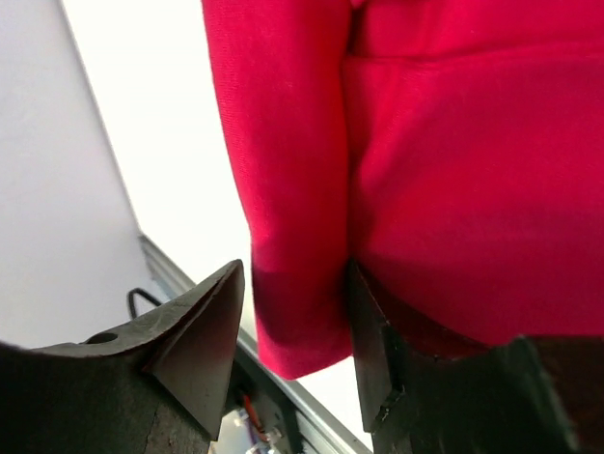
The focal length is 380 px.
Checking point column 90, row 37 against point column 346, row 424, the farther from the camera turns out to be point column 90, row 37.
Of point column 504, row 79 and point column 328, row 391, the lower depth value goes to point column 504, row 79.
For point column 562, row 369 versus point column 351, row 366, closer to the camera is point column 562, row 369.
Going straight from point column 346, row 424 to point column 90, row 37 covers 42.1 centimeters.
